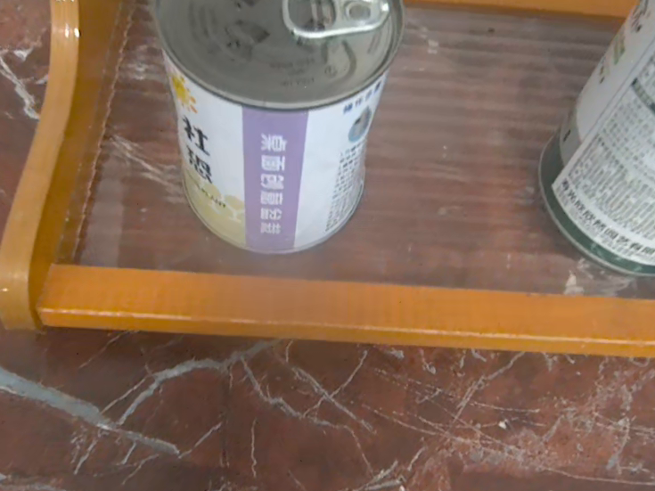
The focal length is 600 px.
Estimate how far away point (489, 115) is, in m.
0.29
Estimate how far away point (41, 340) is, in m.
0.22
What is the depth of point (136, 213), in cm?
24.5
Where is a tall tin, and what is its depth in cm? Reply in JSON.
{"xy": [275, 3], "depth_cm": 18.4}
